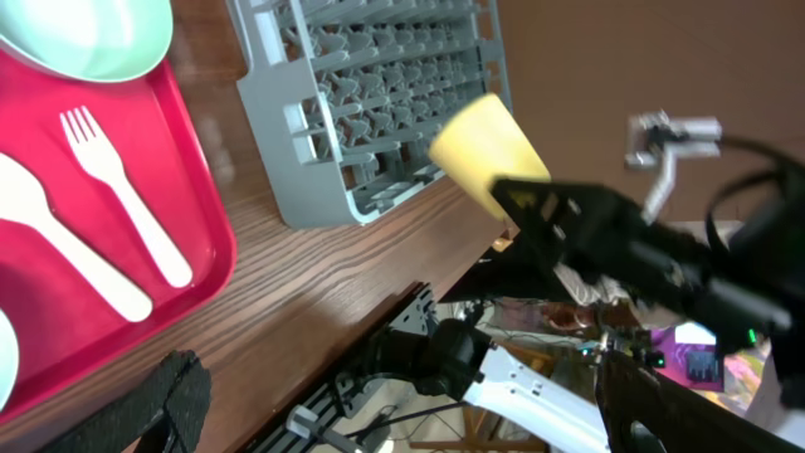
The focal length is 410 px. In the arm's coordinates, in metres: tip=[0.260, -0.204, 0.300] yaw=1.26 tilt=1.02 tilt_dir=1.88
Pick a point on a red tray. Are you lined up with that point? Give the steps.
Red tray: at (73, 332)
Where the gripper would land if it went straight down: (44, 287)
Offset right in the picture: about 0.018 m
Offset up in the picture: about -0.034 m
Picture right, in the arm's axes = (cos(yaw), sin(yaw)) = (cos(1.26), sin(1.26)) = (0.306, 0.952)
Picture up, in the arm's axes = (-sin(yaw), cos(yaw)) = (-0.952, 0.306)
Move = offset right * picture right + offset up * picture up = 0.018 * (0.306, 0.952) + (-0.034) * (-0.952, 0.306) = (0.038, 0.007) m
New position = tip + move = (0.260, -0.204) + (0.038, 0.007) = (0.298, -0.197) m
Distance to move = sqrt(0.038^2 + 0.007^2) = 0.039 m
Lined up (within 0.02 m)? 0.039 >= 0.02, so no
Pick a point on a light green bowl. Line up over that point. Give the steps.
Light green bowl: at (88, 39)
Where the gripper would land if it went straight down: (44, 287)
Offset right in the picture: about 0.015 m
Offset up in the picture: about 0.185 m
Picture right, in the arm's axes = (cos(yaw), sin(yaw)) = (cos(1.26), sin(1.26)) = (0.306, 0.952)
Picture up, in the arm's axes = (-sin(yaw), cos(yaw)) = (-0.952, 0.306)
Move = offset right * picture right + offset up * picture up = 0.015 * (0.306, 0.952) + 0.185 * (-0.952, 0.306) = (-0.172, 0.071) m
New position = tip + move = (0.260, -0.204) + (-0.172, 0.071) = (0.088, -0.133) m
Distance to move = sqrt((-0.172)^2 + 0.071^2) = 0.186 m
Lined up before the move (within 0.02 m)? 0.186 >= 0.02, so no
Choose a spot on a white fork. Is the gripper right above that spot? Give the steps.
White fork: at (93, 150)
Where the gripper would land if it went straight down: (44, 287)
Offset right in the picture: about 0.022 m
Offset up in the picture: about 0.101 m
Picture right, in the arm's axes = (cos(yaw), sin(yaw)) = (cos(1.26), sin(1.26)) = (0.306, 0.952)
Picture up, in the arm's axes = (-sin(yaw), cos(yaw)) = (-0.952, 0.306)
Move = offset right * picture right + offset up * picture up = 0.022 * (0.306, 0.952) + 0.101 * (-0.952, 0.306) = (-0.089, 0.052) m
New position = tip + move = (0.260, -0.204) + (-0.089, 0.052) = (0.171, -0.152) m
Distance to move = sqrt((-0.089)^2 + 0.052^2) = 0.103 m
Lined up (within 0.02 m)? 0.103 >= 0.02, so no
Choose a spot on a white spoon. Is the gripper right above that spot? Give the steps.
White spoon: at (23, 200)
Where the gripper would land if it went straight down: (44, 287)
Offset right in the picture: about -0.016 m
Offset up in the picture: about 0.059 m
Picture right, in the arm's axes = (cos(yaw), sin(yaw)) = (cos(1.26), sin(1.26)) = (0.306, 0.952)
Picture up, in the arm's axes = (-sin(yaw), cos(yaw)) = (-0.952, 0.306)
Move = offset right * picture right + offset up * picture up = -0.016 * (0.306, 0.952) + 0.059 * (-0.952, 0.306) = (-0.061, 0.003) m
New position = tip + move = (0.260, -0.204) + (-0.061, 0.003) = (0.199, -0.201) m
Distance to move = sqrt((-0.061)^2 + 0.003^2) = 0.061 m
Lined up (within 0.02 m)? 0.061 >= 0.02, so no
